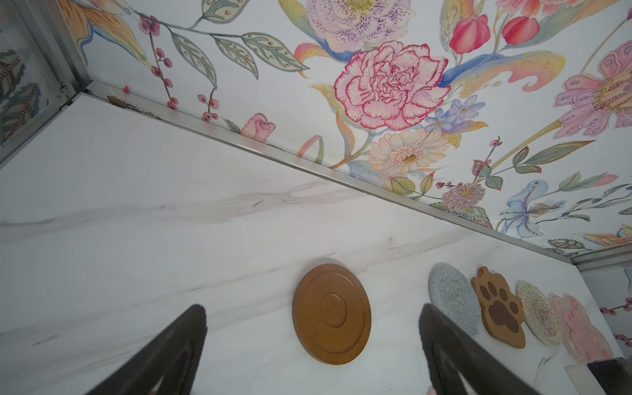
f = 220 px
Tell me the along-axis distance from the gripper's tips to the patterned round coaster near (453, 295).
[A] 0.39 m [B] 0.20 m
[B] 0.20 m
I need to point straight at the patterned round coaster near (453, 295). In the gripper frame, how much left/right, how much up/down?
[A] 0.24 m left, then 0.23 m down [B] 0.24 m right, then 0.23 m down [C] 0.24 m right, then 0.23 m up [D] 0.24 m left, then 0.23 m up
[B] 0.24 m right, then 0.23 m down
